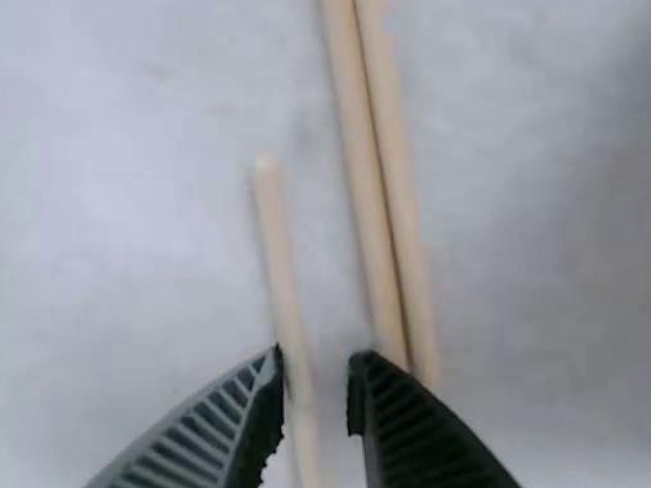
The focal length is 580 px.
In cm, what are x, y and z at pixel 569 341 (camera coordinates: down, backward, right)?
(1.9, -11.6, 4.8)

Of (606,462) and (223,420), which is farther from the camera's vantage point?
(606,462)

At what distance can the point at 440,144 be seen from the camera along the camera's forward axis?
106 millimetres

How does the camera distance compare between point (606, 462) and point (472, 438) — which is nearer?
point (472, 438)

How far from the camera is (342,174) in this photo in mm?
109

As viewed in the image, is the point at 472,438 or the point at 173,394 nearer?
the point at 472,438

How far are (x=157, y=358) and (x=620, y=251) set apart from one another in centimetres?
9.4

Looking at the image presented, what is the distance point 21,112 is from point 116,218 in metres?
0.025

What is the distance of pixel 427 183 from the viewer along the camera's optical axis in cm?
10.8

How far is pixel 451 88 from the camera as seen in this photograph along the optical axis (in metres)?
0.104

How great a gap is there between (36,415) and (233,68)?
85mm

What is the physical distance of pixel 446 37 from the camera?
0.334ft

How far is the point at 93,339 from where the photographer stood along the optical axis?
0.393 ft

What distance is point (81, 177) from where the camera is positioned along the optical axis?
0.362 ft

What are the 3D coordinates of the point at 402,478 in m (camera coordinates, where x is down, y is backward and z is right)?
(0.037, -0.091, 0.012)

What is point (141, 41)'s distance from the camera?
104mm

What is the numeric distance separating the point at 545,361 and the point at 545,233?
27 mm

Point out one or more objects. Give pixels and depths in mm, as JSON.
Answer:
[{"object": "single wooden chopstick", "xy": [281, 264], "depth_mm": 113}]
